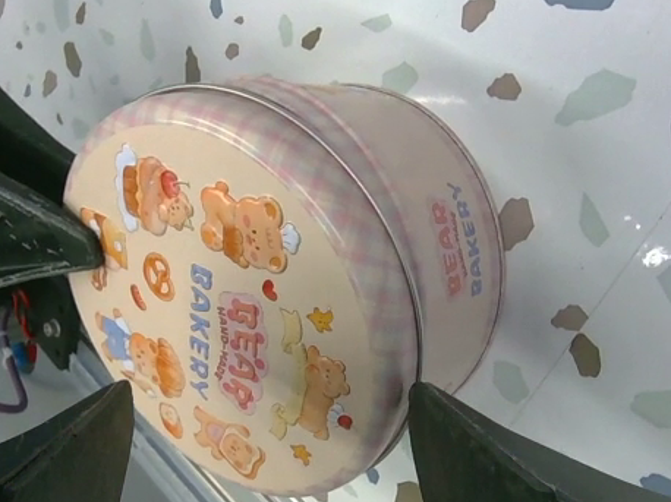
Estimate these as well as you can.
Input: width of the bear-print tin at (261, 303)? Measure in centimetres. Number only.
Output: 13.9
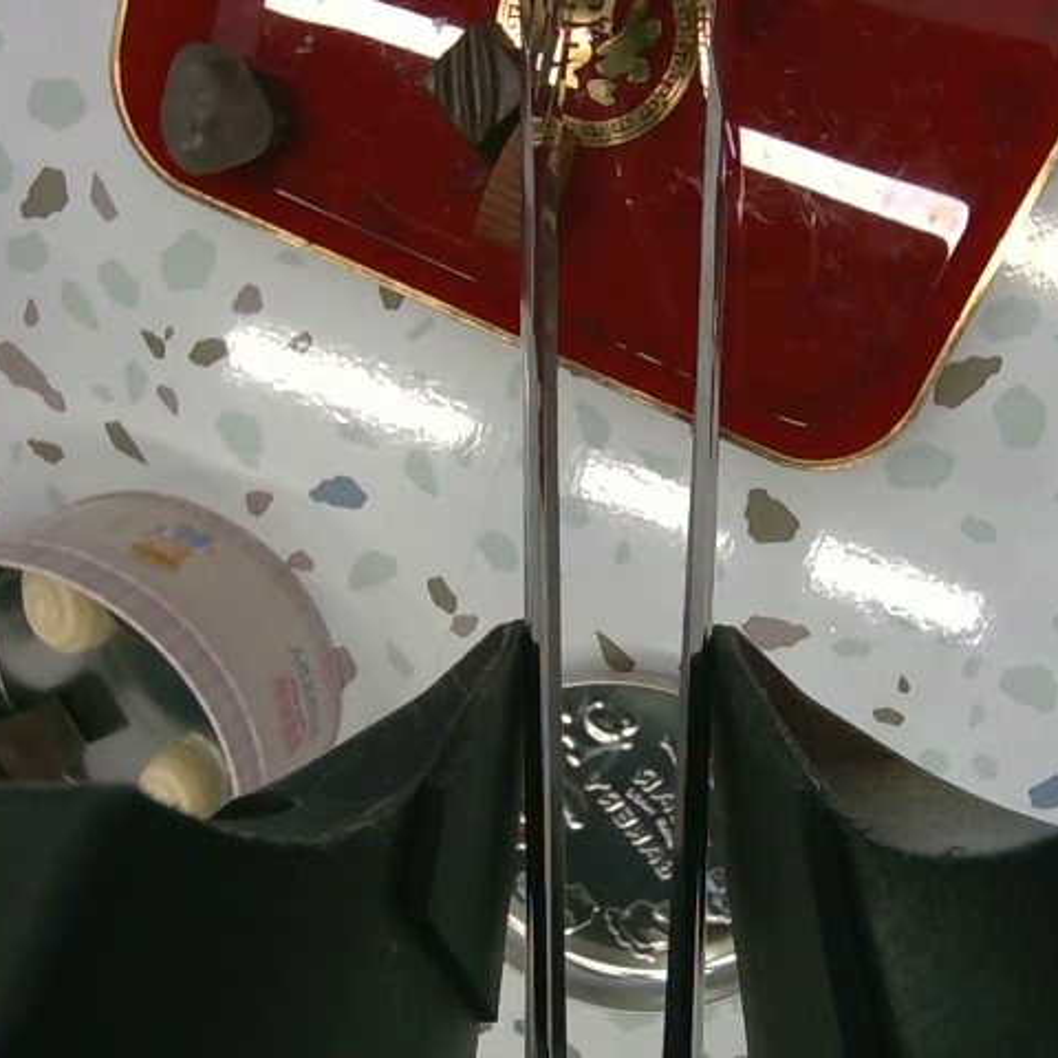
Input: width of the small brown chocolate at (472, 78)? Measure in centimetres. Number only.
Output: 2.5
